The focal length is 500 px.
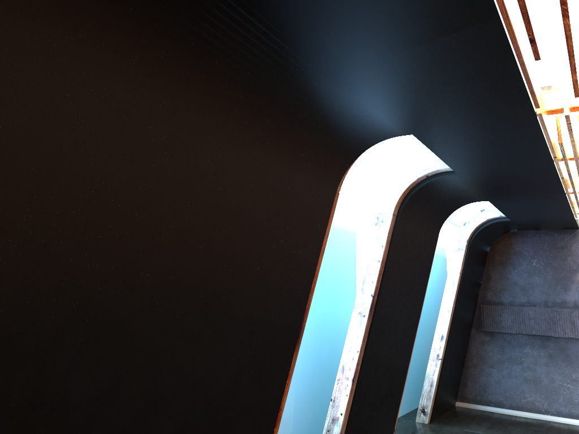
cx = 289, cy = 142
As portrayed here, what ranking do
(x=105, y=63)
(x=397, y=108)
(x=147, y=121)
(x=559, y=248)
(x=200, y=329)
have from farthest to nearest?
(x=559, y=248) > (x=397, y=108) > (x=200, y=329) > (x=147, y=121) > (x=105, y=63)

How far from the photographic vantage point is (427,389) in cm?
760

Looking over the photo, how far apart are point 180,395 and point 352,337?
8.47 feet

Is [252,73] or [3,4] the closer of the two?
[3,4]

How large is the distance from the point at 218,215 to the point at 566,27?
2.00 meters

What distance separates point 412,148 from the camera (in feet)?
19.8

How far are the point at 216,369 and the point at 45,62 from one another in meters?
2.14

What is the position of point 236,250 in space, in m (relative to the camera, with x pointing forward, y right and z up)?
(3.09, -0.33, -0.67)

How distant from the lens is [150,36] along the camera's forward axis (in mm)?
2219

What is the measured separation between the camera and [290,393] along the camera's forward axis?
529 centimetres

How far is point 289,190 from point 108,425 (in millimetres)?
1730

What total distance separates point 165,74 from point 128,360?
1458mm

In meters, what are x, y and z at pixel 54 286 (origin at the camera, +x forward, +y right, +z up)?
(2.12, -1.00, -0.61)

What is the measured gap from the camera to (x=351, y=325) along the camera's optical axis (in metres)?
5.09

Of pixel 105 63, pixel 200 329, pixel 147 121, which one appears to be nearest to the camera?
pixel 105 63

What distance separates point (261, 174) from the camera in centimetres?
320

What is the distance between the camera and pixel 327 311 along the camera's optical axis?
6194 mm

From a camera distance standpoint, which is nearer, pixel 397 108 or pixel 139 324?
pixel 139 324

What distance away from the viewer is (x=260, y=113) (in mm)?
2984

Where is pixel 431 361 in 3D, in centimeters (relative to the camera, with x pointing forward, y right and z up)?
(767, 220, -338)

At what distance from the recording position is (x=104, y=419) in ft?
8.01

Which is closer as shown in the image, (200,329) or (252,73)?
(252,73)

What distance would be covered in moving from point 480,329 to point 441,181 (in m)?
5.06
